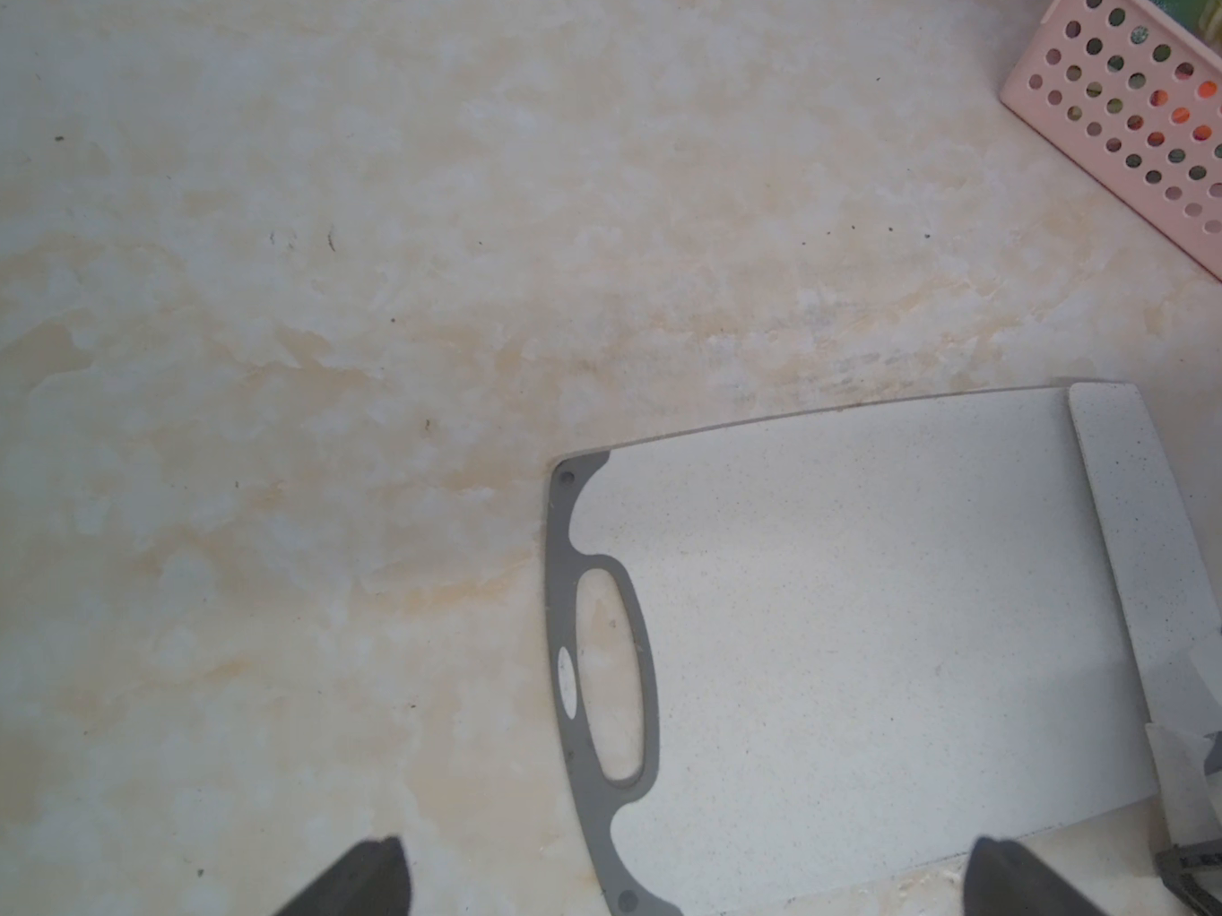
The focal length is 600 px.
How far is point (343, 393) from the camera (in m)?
0.28
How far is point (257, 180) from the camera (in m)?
0.30
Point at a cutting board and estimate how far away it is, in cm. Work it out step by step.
Pixel: (860, 568)
Edge pixels: (554, 700), (1116, 595)
Span in pixels = sqrt((1116 - 554)^2 + (700 - 595)^2) = 572 px
Physical span: about 28.8 cm
Depth = focal length * physical span / span in pixels = 600 * 28.8 / 572 = 30.2 cm
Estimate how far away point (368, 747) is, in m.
0.25
